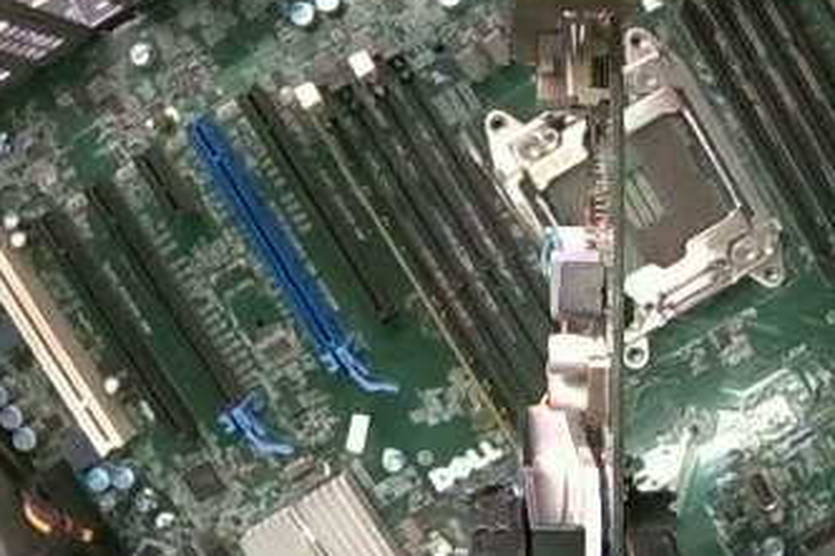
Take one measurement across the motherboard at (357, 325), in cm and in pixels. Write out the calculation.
Actual span ~ 30.4 cm
Opposite edges: (94, 494), (834, 21)
Apparent span = sqrt((834 - 94)**2 + (494 - 21)**2) = 878 px
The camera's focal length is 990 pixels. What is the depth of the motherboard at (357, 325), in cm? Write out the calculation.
Distance = focal length * actual span / apparent span = 990 * 30.4 / 878 = 34.3 cm
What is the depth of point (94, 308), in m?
0.332
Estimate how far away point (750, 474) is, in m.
0.352
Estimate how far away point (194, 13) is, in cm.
33.6
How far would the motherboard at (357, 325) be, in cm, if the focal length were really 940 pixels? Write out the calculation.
Distance = focal length * actual span / apparent span = 940 * 30.4 / 878 = 32.5 cm
